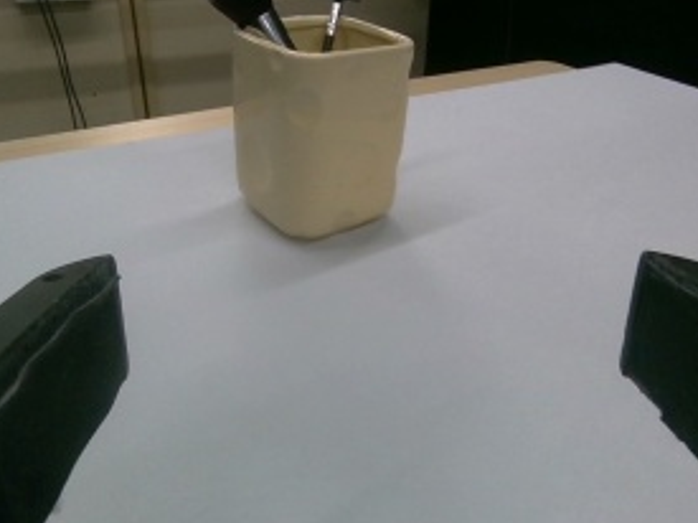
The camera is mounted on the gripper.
Q: I need the width of the beige square cup.
A: about 9.7 centimetres
Q: How much distance separates the camera from the beige square cup?
A: about 27.0 centimetres
